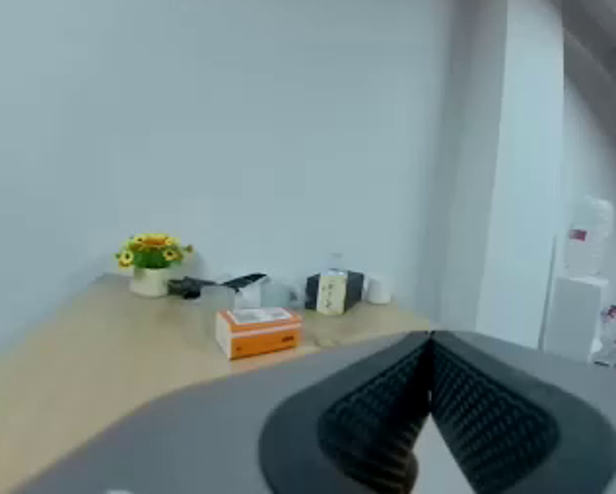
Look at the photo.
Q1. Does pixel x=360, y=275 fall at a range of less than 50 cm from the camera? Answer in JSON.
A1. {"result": false}

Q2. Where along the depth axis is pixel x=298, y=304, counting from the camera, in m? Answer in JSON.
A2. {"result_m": 0.938}

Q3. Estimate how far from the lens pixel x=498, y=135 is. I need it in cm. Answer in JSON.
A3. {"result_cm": 98.8}

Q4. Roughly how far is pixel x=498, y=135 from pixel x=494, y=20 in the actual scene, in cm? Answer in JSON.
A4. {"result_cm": 67.3}

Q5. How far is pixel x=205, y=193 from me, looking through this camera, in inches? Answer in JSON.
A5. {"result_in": 40.0}

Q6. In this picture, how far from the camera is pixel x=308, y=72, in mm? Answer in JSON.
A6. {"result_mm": 1000}

